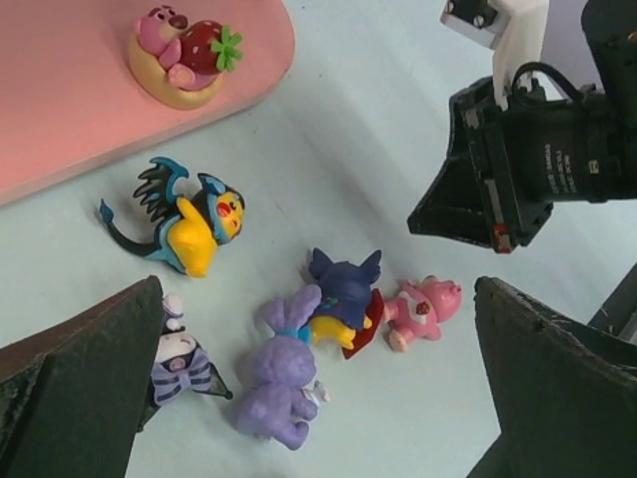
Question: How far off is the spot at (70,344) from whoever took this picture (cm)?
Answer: Around 9.9 cm.

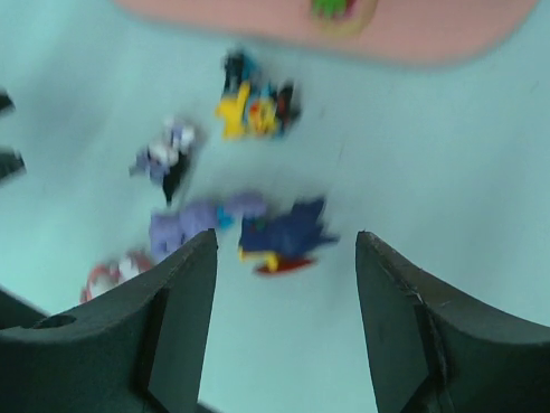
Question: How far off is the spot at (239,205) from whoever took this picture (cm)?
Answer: Around 32.6 cm.

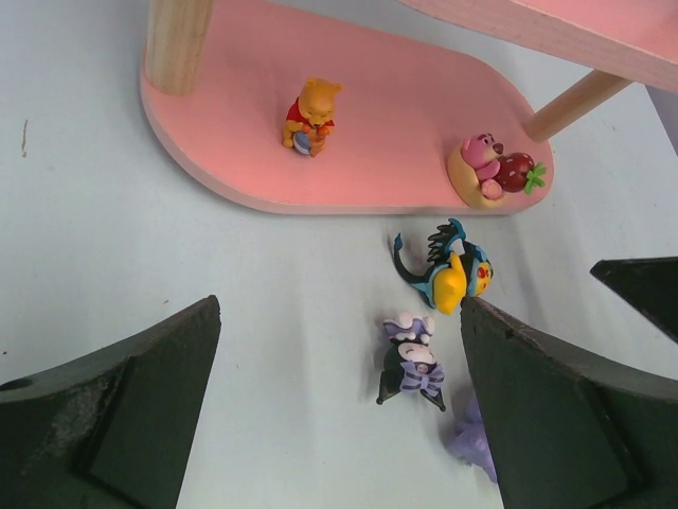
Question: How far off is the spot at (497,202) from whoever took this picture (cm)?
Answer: Around 35.6 cm.

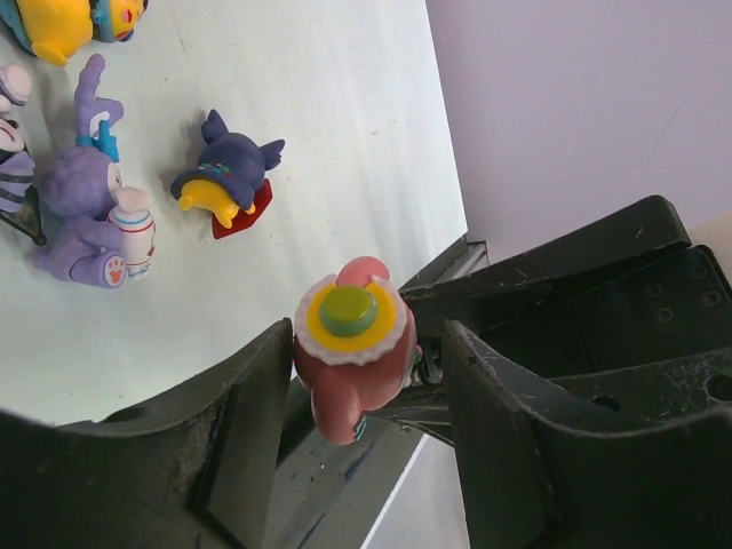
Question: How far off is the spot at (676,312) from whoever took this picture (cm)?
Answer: Around 15.9 cm.

